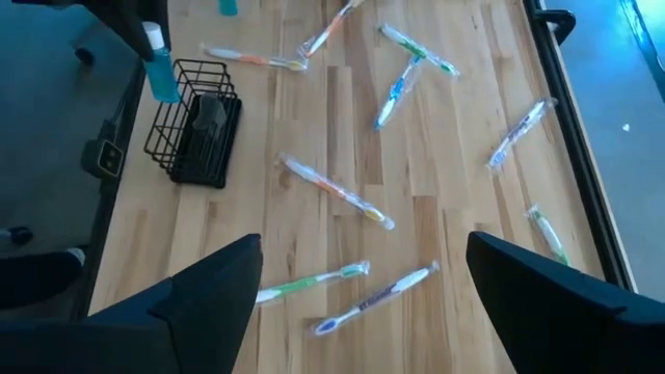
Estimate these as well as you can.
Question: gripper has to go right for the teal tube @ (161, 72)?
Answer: no

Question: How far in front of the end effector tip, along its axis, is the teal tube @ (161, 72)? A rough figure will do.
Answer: 12 inches

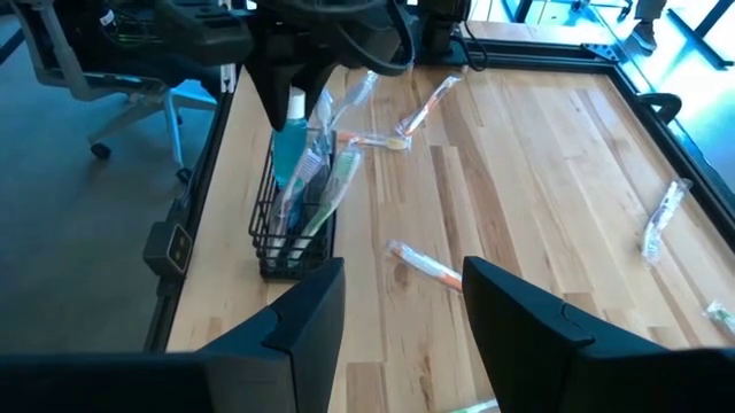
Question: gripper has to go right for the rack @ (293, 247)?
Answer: no

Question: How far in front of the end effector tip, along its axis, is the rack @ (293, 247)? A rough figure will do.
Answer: 10 inches

